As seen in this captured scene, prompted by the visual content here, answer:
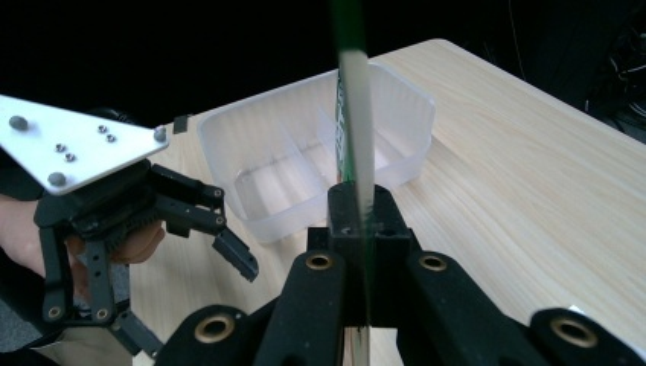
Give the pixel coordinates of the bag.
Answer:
[355, 113]

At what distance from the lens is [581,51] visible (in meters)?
1.111

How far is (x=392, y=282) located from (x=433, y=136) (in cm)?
40.6

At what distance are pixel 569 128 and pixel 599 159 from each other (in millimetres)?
61

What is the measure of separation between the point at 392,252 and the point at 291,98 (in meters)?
0.355

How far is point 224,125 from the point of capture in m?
0.385

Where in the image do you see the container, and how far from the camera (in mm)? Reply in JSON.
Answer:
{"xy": [320, 159], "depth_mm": 441}

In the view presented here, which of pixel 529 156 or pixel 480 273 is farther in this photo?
pixel 529 156

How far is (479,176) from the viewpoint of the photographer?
15.39 inches

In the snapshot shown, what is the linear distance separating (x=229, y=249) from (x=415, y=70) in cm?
48.2

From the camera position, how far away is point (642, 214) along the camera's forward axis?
0.331m

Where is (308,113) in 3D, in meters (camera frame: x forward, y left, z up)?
(0.428, 0.017, 0.091)

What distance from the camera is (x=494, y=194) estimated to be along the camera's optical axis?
370mm

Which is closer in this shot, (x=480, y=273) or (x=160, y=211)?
(x=160, y=211)

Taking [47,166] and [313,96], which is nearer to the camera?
[47,166]

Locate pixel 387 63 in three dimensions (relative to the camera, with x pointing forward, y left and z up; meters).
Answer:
(0.605, -0.121, 0.221)

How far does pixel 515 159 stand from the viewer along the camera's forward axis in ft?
1.326

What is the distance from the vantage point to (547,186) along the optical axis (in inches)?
14.51

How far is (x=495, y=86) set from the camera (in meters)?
0.518
